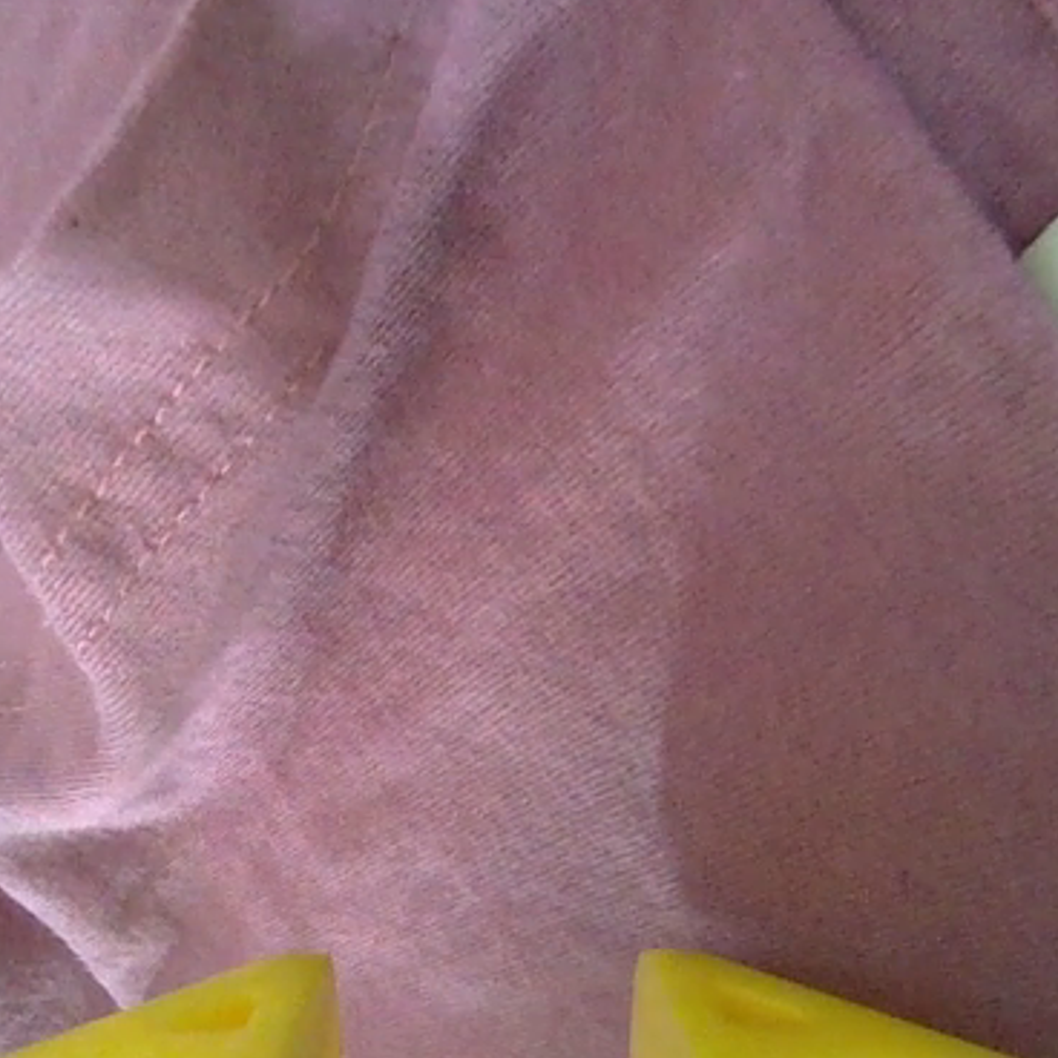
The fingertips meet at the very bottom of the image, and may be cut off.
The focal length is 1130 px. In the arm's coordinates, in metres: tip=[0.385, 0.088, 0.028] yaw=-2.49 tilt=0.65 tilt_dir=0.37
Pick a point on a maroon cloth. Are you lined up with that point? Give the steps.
Maroon cloth: at (392, 435)
Going straight down, the gripper lands at: (586, 917)
Error right in the picture ≈ -0.019 m
Error up in the picture ≈ 0.044 m
Picture right, in the arm's axes = (cos(yaw), sin(yaw)) = (cos(-2.49), sin(-2.49)) = (-0.795, -0.606)
Picture up, in the arm's axes = (-sin(yaw), cos(yaw)) = (0.606, -0.795)
Move = error right × picture right + error up × picture up = -0.019 × (-0.795, -0.606) + 0.044 × (0.606, -0.795) = (0.042, -0.023) m
Goal = tip + move = (0.385, 0.088) + (0.042, -0.023) = (0.427, 0.065) m
Length of the move = √(0.042² + (-0.023)²) = 0.048 m
Lined up (within 0.02 m)? 0.048 ≥ 0.02, so no
